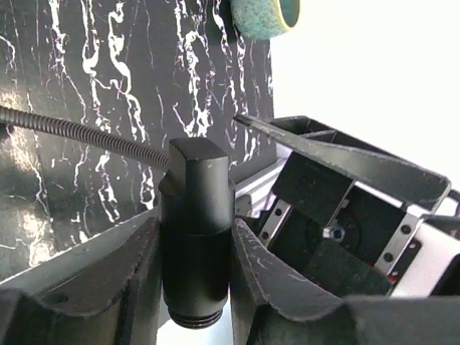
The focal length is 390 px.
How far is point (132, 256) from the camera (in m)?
0.099
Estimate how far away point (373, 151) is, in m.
0.238
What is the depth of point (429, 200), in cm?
21.2
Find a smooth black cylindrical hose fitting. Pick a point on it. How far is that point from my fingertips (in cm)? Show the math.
Where the fingertips would meet: at (194, 222), depth: about 14.9 cm
Smooth black cylindrical hose fitting: at (196, 188), depth: about 11.6 cm
Forward = object depth - fingertip depth = 11.6 - 14.9 = -3.3 cm
Right of the fingertips: about 0.1 cm
Down from the fingertips: about -1.4 cm
Total distance = sqrt(forward^2 + right^2 + down^2) = sqrt((-3.3)^2 + 0.1^2 + (-1.4)^2) = 3.6 cm
